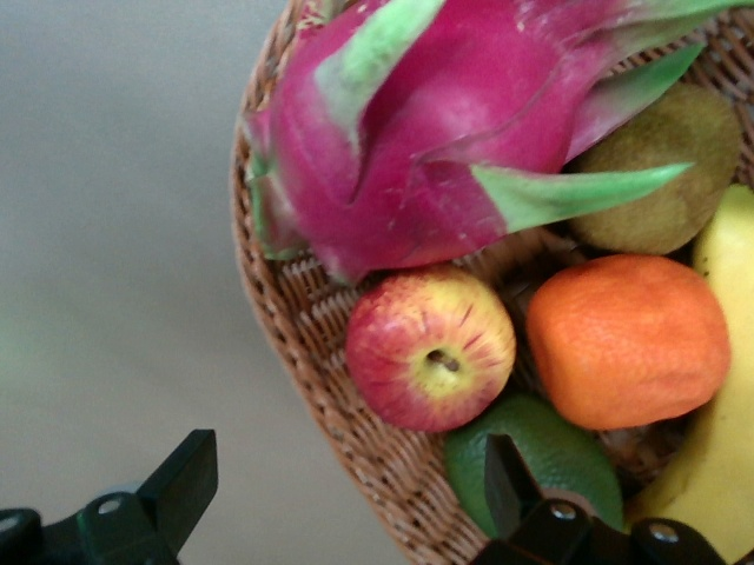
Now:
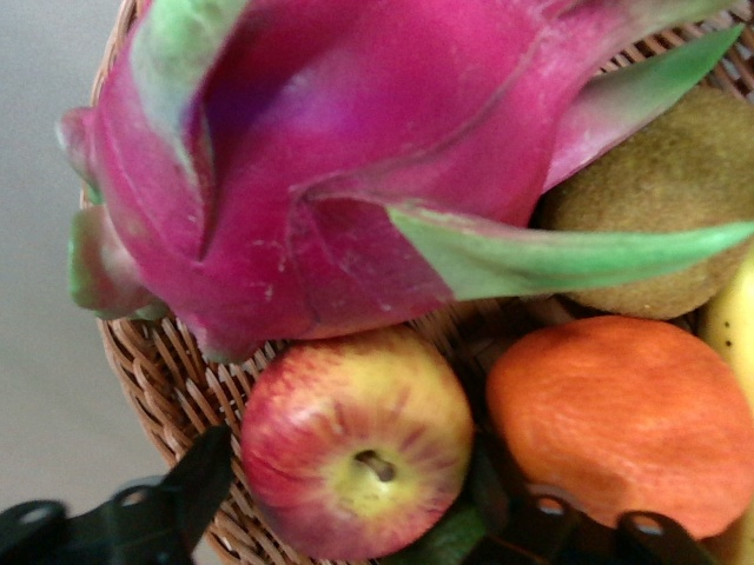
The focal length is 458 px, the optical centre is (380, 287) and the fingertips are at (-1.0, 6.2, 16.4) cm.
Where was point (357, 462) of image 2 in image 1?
[429, 359]
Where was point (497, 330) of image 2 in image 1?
[532, 275]
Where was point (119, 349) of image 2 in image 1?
[255, 286]
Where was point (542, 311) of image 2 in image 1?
[566, 258]
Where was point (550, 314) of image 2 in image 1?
[573, 259]
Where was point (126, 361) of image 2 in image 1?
[259, 296]
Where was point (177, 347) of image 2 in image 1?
[294, 287]
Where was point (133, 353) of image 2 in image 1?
[266, 289]
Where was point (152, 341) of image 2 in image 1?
[277, 281]
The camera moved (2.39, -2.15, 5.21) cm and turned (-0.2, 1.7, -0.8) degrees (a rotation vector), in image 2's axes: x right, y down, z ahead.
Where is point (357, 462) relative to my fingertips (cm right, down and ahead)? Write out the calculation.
In image 1: (429, 359)
Lens distortion: small
With the camera's turn undone = (429, 359) rotated by (0.2, -1.7, 0.8) degrees = (414, 358)
Disparity in y = 358 - 462 = -104 px
Pixels from centre = 358 - 287 = 71 px
Depth = (focal length × move down - pixels from centre × move ahead) / disparity = (458 × (-2.15) - 71 × 5.21) / (-104) = (-984.7 - 369.91) / (-104) = -1354.61 / (-104) = 13.0 cm
Right of the camera = (x - centre x) × depth / focal length = (357 - 380) × 13.0 / 458 = -0.7 cm
Down from the camera = (y - centre y) × depth / focal length = (462 - 287) × 13.0 / 458 = 5.0 cm
Offset = (right, down, depth) - fingertips = (-0.7, 5.0, 13.0) - (-1.0, 6.2, 16.4) = (0.3, -1.2, -3.4) cm
Is that point where the fingertips would close? maybe
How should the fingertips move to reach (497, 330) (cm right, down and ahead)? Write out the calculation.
In image 1: (532, 275)
Lens distortion: small
With the camera's turn undone = (532, 275) rotated by (0.2, -1.7, 0.8) degrees = (517, 276)
Disparity in y = 276 - 330 = -54 px
Pixels from centre = 276 - 287 = -11 px
Depth = (focal length × move down - pixels from centre × move ahead) / disparity = (458 × (-2.15) - (-11) × 5.21) / (-54) = (-984.7 - (-57.31)) / (-54) = -927.39 / (-54) = 17.2 cm
Right of the camera = (x - centre x) × depth / focal length = (497 - 380) × 17.2 / 458 = 4.4 cm
Down from the camera = (y - centre y) × depth / focal length = (330 - 287) × 17.2 / 458 = 1.6 cm
Offset = (right, down, depth) - fingertips = (4.4, 1.6, 17.2) - (-1.0, 6.2, 16.4) = (5.4, -4.6, 0.8) cm
Is that point where the fingertips would close? no
